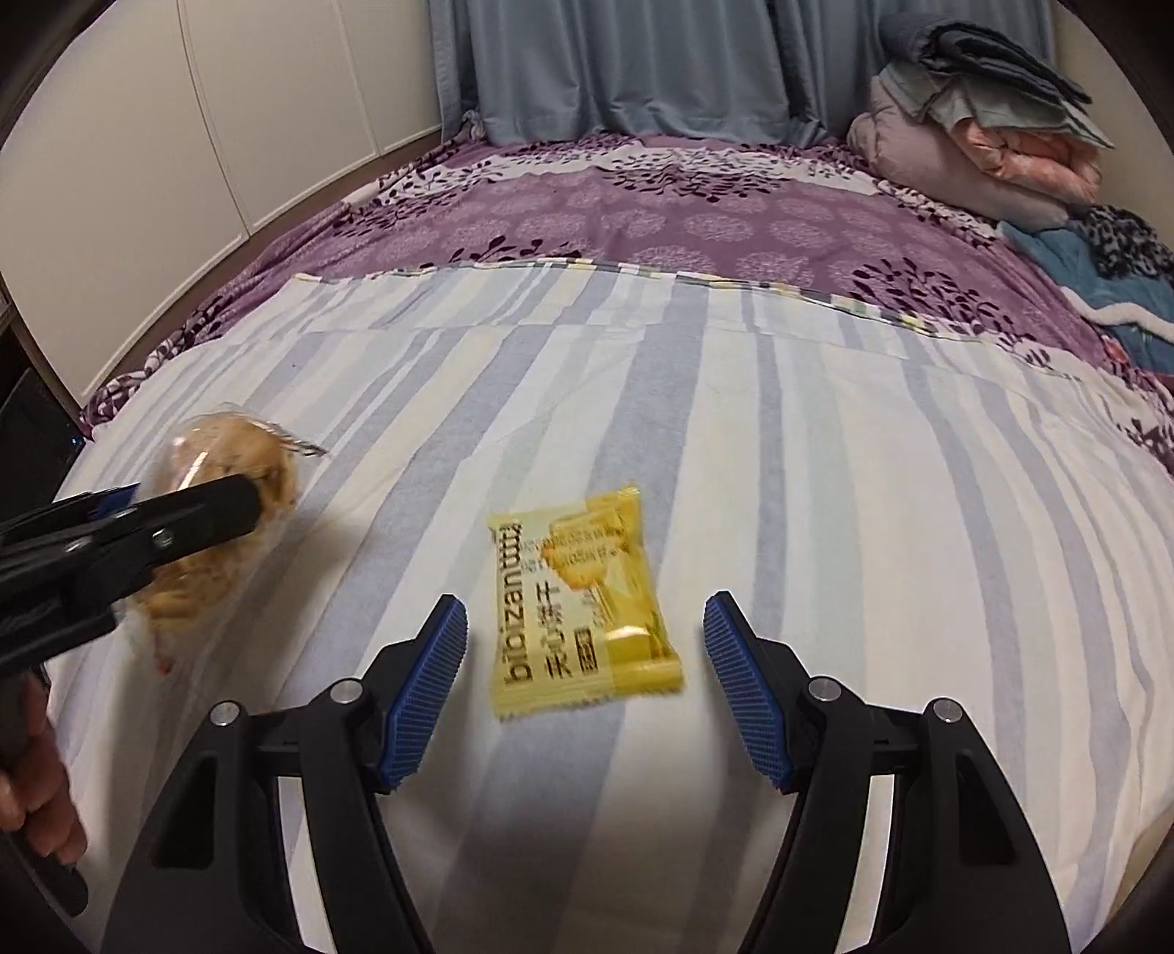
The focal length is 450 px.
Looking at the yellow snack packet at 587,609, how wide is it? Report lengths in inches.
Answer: 1.9
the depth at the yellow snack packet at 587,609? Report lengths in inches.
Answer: 4.9
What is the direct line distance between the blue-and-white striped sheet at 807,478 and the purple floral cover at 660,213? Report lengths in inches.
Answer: 21.0
